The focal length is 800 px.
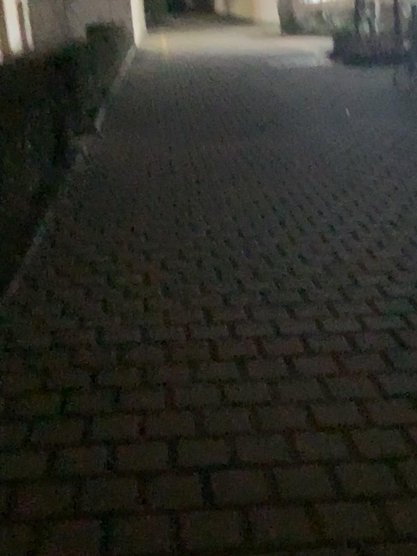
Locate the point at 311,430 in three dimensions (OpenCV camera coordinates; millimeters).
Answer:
(355, 525, 2751)

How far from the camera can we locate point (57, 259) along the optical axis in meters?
4.72

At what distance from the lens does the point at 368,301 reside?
3.86 m

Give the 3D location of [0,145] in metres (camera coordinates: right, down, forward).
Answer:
(-1.26, -0.80, 4.89)

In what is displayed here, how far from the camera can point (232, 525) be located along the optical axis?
89.7 inches

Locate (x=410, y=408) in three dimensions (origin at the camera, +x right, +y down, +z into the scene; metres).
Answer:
(0.72, 0.47, 2.87)

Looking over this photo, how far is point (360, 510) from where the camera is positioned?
2.32m

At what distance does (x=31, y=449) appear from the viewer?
8.84 ft

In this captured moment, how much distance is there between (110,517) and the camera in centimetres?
233

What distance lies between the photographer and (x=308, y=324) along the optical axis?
11.9ft

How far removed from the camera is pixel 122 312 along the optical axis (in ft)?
12.7

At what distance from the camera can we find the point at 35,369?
10.8 ft
